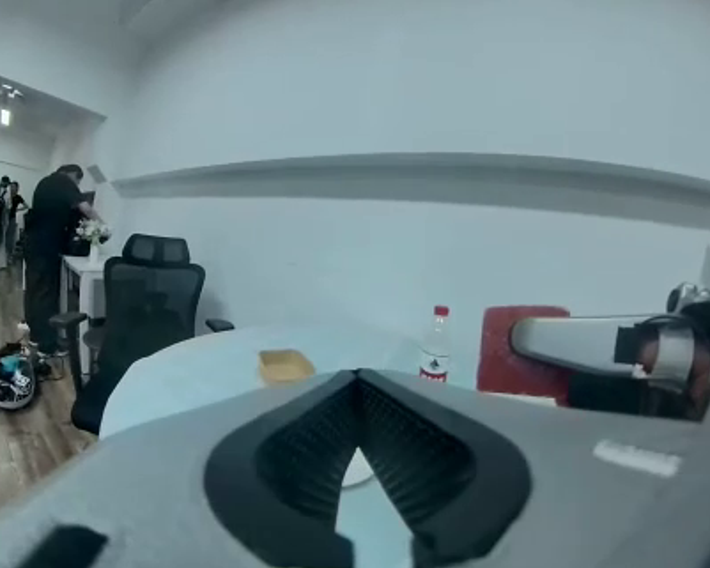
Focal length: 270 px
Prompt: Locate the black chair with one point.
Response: (147, 298)

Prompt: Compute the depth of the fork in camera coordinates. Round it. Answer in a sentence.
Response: I can't spot any fork.

